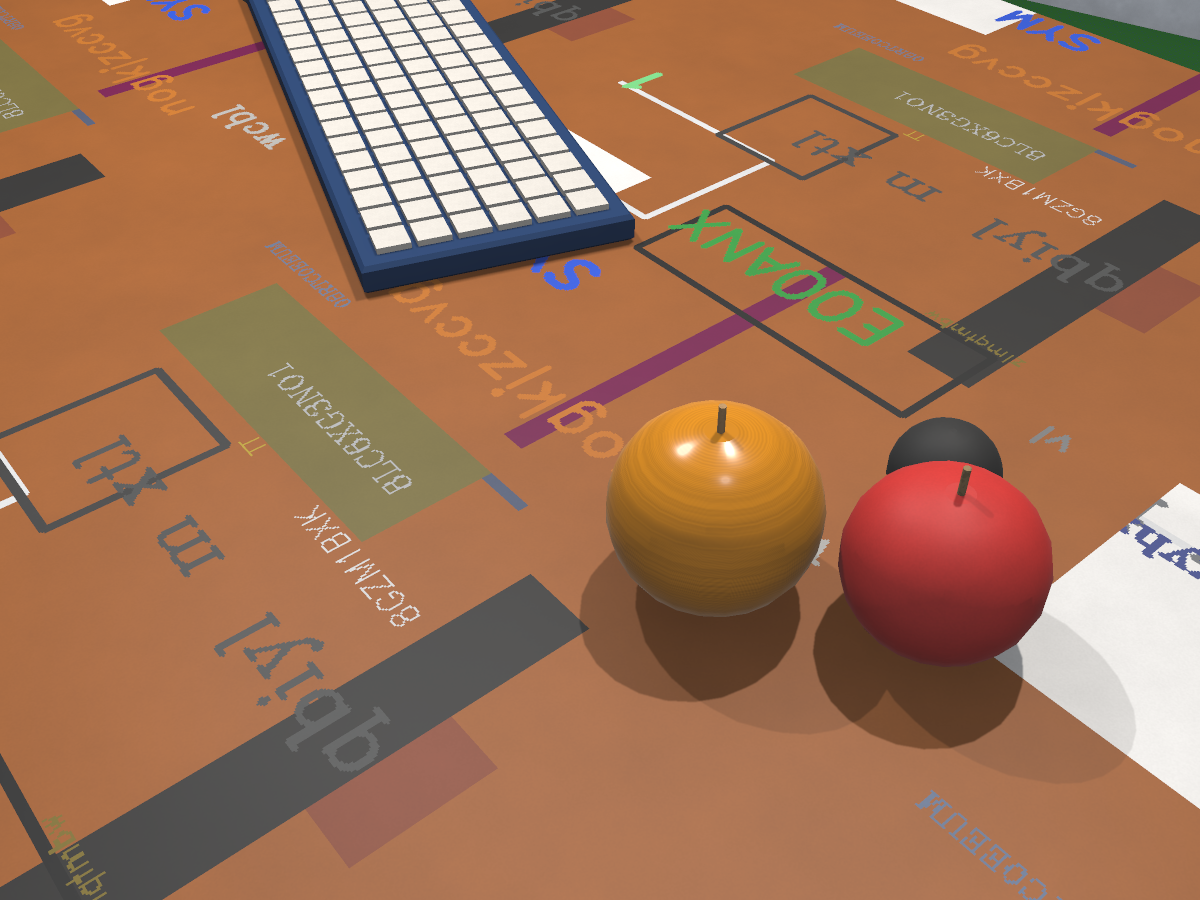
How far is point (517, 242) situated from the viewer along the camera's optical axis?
57.4 cm

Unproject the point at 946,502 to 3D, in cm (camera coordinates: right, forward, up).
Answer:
(10.3, 37.5, -1.6)

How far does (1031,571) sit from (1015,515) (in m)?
0.017

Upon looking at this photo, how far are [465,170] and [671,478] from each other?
0.951 feet

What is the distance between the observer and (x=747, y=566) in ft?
1.252

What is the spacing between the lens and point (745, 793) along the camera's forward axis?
0.369 m

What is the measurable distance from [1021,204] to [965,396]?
0.531 ft

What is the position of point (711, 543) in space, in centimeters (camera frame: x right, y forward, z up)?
(3.4, 37.8, -2.8)

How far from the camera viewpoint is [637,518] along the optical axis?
0.388m

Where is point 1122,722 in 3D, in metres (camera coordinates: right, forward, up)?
(0.161, 0.387, -0.084)

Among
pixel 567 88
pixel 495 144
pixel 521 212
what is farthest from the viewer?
pixel 567 88

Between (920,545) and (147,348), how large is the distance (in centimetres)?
33.9

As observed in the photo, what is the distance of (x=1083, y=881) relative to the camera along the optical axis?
0.348m

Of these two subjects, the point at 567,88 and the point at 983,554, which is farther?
the point at 567,88

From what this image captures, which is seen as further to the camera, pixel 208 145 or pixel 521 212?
pixel 208 145

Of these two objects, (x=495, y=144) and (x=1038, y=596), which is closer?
(x=1038, y=596)

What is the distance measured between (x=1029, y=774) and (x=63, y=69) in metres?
0.661

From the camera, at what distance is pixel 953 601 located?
36.6cm

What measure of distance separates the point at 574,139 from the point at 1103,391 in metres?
0.291

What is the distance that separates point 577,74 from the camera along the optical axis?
733 mm

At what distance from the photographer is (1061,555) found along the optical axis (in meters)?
0.441

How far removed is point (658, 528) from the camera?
0.383 m

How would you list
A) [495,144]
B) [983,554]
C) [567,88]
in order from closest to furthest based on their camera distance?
[983,554] < [495,144] < [567,88]
